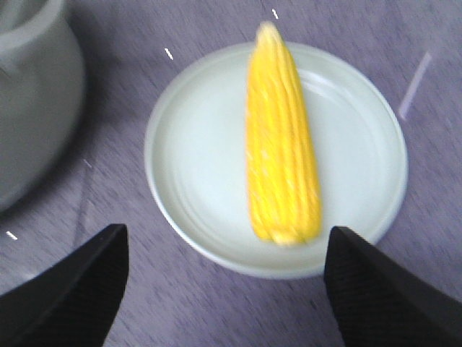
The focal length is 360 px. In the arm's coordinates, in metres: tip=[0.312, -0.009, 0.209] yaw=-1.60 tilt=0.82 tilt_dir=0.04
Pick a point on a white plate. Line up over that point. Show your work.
White plate: at (195, 158)
Going straight down, the gripper lands at: (242, 293)
Gap right in the image ≈ -0.038 m
Gap up in the image ≈ 0.104 m
Image right, in the arm's axes = (cos(yaw), sin(yaw)) = (cos(-1.60), sin(-1.60)) = (-0.029, -1.000)
Image up, in the arm's axes = (-sin(yaw), cos(yaw)) = (1.000, -0.029)
Move = gap right × image right + gap up × image up = -0.038 × (-0.029, -1.000) + 0.104 × (1.000, -0.029) = (0.105, 0.035) m
Target = tip + move = (0.312, -0.009) + (0.105, 0.035) = (0.417, 0.026) m
Length of the move = √(0.105² + 0.035²) = 0.111 m
Lined up already (within 0.02 m)? 0.111 ≥ 0.02, so no
